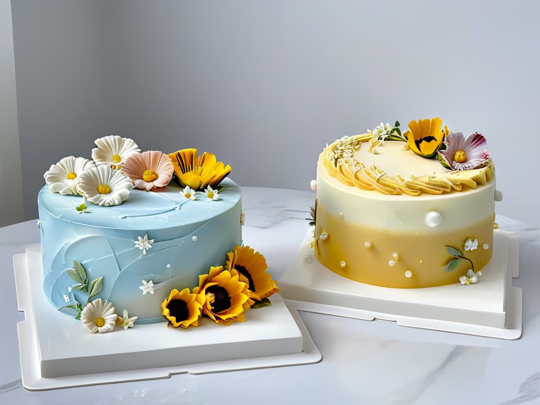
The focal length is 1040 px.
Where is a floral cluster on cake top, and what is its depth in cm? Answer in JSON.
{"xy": [133, 172], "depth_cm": 90.2}
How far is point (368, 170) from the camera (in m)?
0.93
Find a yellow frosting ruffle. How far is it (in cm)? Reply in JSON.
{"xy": [399, 182], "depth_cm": 90.0}
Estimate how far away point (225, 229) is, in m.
0.86
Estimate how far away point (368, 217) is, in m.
0.90
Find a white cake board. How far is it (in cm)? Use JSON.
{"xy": [145, 344], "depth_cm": 80.6}
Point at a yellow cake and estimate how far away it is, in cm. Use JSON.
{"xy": [405, 205], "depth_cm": 88.8}
